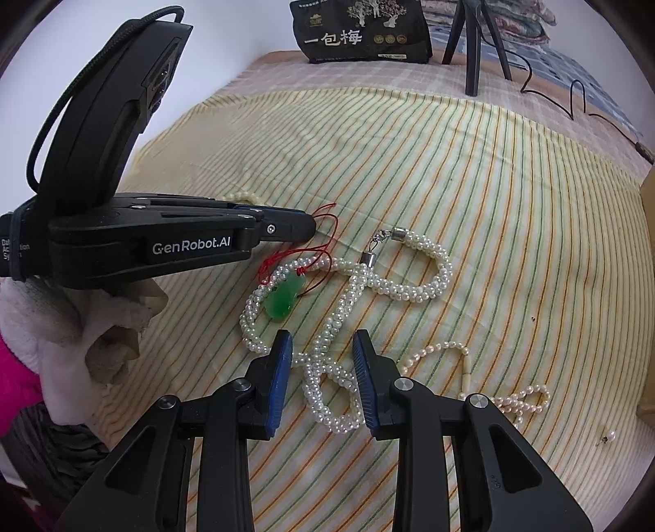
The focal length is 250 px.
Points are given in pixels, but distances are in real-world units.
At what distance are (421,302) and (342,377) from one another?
57 millimetres

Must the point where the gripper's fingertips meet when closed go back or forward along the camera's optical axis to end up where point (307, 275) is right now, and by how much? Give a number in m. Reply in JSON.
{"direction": "forward", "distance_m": 0.023}

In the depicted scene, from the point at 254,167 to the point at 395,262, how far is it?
0.164m

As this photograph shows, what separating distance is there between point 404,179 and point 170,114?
1.560 feet

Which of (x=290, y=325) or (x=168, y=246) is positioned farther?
(x=290, y=325)

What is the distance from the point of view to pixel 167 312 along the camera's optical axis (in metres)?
0.173

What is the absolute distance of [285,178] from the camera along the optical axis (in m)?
0.200

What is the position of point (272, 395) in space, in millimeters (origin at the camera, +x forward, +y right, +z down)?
(76, -17, 41)

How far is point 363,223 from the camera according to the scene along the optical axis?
0.523ft

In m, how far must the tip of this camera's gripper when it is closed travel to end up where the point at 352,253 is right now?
0.055

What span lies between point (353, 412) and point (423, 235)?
107 mm

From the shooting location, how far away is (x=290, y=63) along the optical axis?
0.387 meters

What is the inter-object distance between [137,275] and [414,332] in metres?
0.125

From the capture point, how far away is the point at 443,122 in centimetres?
18.8

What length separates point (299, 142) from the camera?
22.1 cm

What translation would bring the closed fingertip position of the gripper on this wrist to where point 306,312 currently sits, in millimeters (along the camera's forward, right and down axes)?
(14, -11, -13)

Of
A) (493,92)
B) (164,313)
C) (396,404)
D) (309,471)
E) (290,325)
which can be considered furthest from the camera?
(493,92)

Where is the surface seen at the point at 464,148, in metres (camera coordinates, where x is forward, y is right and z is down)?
(0.168, 0.118, -0.103)

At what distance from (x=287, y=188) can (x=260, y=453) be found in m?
0.187

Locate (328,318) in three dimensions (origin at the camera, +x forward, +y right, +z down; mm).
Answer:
(133, 3, 25)

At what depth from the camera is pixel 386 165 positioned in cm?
17.8

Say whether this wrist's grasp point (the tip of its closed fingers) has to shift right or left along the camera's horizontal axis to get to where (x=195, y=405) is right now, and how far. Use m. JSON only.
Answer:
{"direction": "left", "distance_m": 0.044}

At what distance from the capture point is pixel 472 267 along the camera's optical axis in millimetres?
127

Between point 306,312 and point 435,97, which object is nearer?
point 306,312

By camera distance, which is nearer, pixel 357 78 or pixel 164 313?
pixel 164 313

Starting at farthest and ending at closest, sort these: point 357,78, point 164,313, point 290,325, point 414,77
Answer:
point 357,78
point 414,77
point 164,313
point 290,325

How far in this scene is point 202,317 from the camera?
162 millimetres
